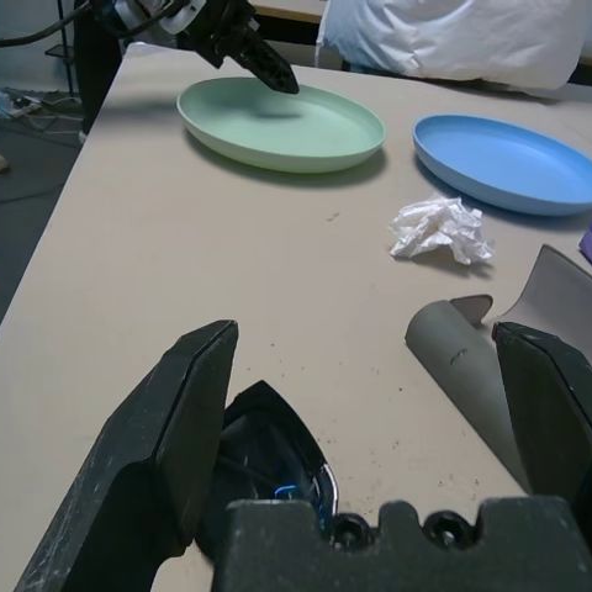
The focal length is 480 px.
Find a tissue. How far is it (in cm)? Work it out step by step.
Pixel: (435, 222)
Edges: (392, 222), (480, 231)
Apparent size = √((480 − 392)² + (231 − 222)²) = 88 px
Actual size ≈ 5.7 cm
Distance from the camera = focal length × actual size ÷ apparent size = 480 × 5.7 ÷ 88 = 31.1 cm
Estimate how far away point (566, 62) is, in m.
0.72
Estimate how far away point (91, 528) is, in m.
0.06
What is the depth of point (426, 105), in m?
0.60
